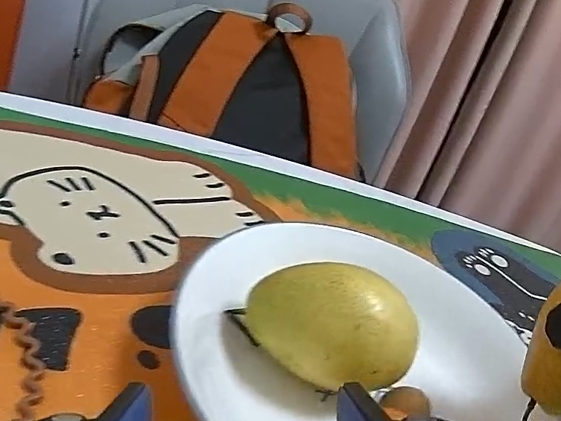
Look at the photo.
How far apart, point to point, are the white plate near (266,419) and the resting pear near (336,325)?
0.052 m

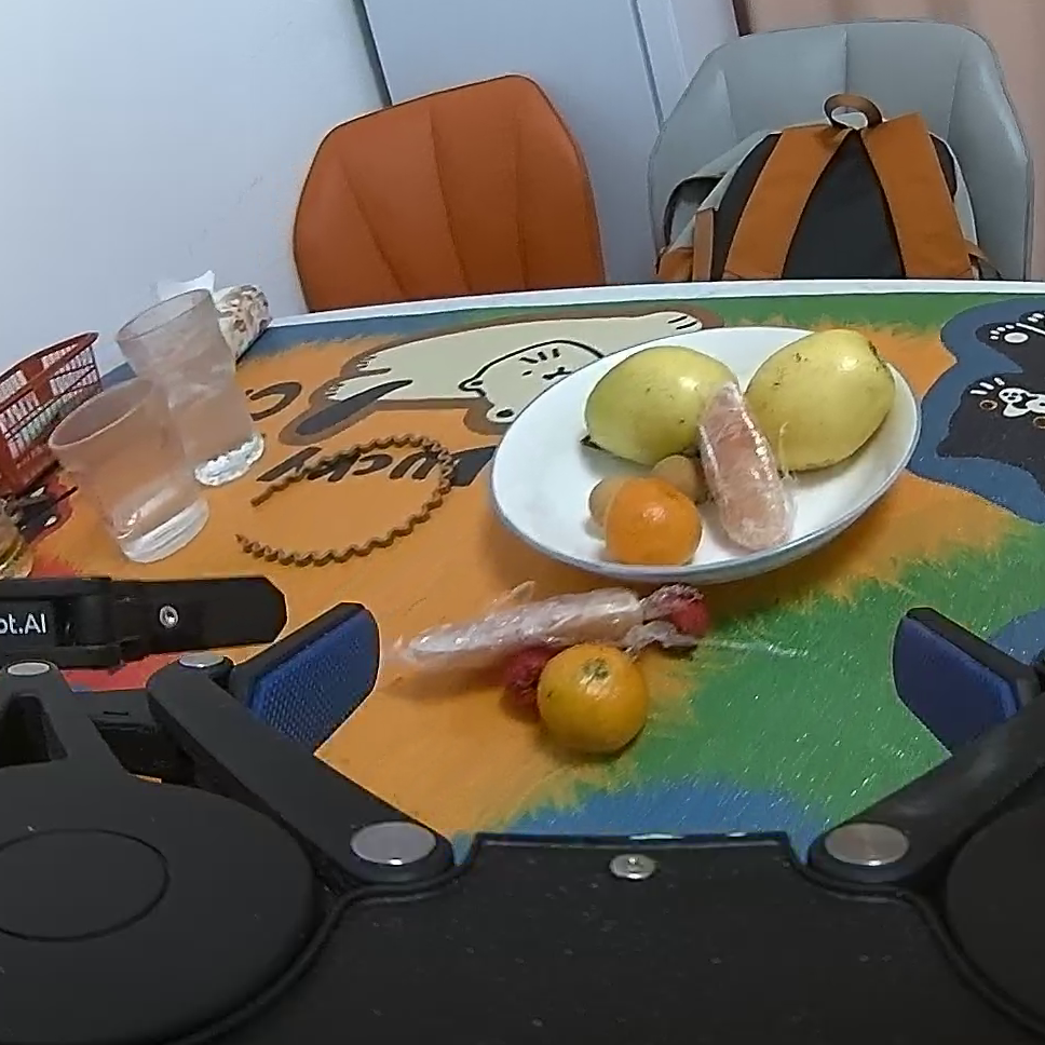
How far apart, point to point, are the red basket near (12,419) and the orange near (594,696)?
0.651 m

